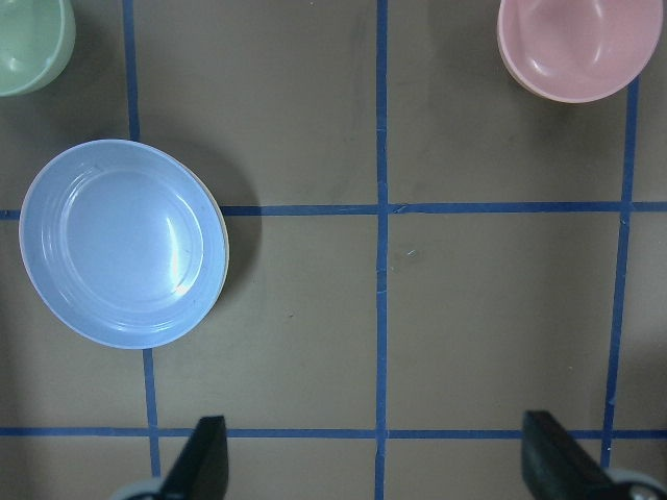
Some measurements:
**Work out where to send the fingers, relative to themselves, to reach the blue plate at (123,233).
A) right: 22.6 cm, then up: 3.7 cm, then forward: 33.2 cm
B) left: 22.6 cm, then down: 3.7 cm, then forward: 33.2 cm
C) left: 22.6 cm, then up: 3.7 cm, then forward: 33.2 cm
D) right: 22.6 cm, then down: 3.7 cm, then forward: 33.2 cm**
C

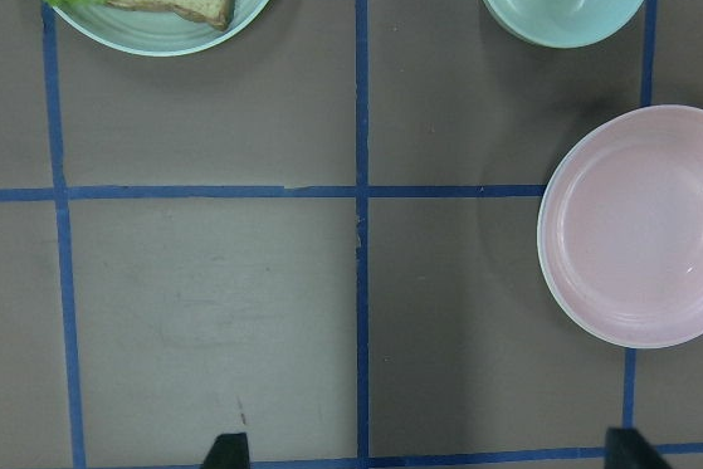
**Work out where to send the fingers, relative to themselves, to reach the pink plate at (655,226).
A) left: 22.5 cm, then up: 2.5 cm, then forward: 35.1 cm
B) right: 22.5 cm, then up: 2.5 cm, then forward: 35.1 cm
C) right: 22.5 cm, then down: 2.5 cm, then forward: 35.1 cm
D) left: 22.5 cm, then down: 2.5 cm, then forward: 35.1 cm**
B

